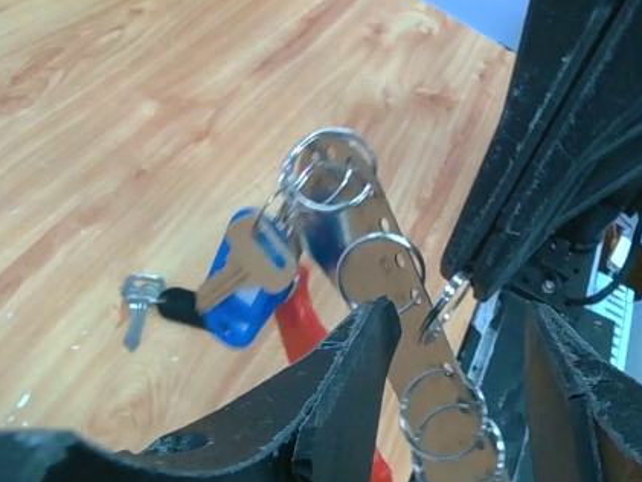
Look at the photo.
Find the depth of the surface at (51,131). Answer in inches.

19.8 inches

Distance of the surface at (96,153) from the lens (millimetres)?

502 millimetres

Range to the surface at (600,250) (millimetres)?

574 millimetres

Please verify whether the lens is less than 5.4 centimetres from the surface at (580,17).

Nope

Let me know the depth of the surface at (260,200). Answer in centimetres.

51.4 centimetres

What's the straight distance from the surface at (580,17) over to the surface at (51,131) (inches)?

17.6 inches

